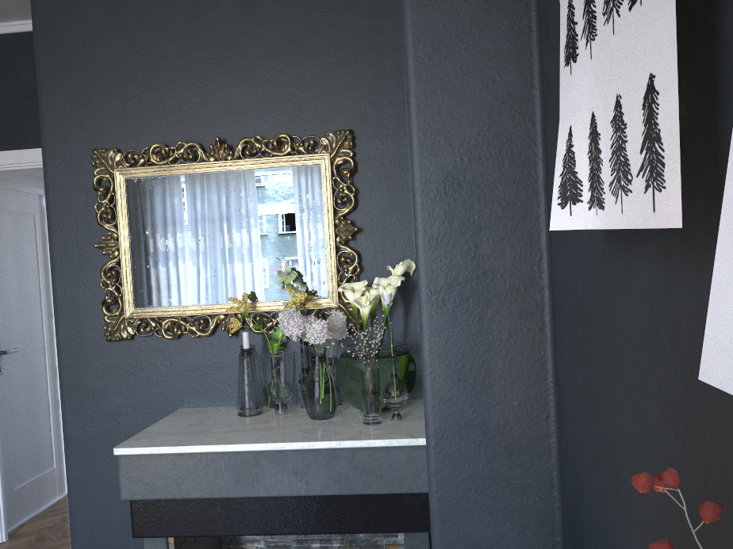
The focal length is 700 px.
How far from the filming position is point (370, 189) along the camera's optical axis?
2732mm

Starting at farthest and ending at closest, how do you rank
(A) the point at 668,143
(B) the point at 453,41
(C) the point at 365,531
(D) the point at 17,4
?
(D) the point at 17,4, (C) the point at 365,531, (B) the point at 453,41, (A) the point at 668,143

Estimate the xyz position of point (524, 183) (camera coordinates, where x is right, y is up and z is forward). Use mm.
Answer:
(357, 206, 1600)

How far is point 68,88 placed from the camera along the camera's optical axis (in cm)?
283

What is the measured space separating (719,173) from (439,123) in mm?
994

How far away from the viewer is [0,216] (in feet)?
14.4

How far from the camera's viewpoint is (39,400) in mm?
4692

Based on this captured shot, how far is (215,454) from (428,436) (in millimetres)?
850

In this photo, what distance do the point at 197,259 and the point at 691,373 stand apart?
2.26 m

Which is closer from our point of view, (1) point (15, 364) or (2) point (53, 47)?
(2) point (53, 47)

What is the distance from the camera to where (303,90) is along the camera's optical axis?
9.01 ft

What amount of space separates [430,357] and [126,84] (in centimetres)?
187

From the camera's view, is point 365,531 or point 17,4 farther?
point 17,4

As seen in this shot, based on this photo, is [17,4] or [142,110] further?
[17,4]

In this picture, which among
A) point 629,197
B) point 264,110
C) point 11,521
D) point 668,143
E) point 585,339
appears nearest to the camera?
point 668,143

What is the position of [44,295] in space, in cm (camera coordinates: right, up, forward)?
(-223, -14, 483)

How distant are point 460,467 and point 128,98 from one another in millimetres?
2021

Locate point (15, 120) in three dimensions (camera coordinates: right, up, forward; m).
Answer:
(-2.01, 0.89, 4.04)

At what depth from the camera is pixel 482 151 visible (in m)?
1.61

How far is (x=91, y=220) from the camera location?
283 cm

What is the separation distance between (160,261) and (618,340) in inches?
83.2

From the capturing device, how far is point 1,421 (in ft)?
13.9

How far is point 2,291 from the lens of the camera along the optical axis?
437cm
